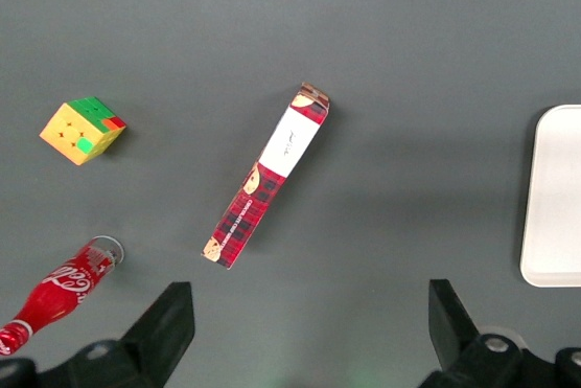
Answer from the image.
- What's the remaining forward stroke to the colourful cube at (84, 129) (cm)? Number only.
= 32.2
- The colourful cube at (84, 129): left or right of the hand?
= left
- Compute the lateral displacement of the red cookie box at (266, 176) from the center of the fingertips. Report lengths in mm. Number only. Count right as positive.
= -66
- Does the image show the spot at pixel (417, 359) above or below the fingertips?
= below
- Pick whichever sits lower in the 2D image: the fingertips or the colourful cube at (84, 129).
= the fingertips
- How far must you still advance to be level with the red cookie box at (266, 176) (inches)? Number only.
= 11.6
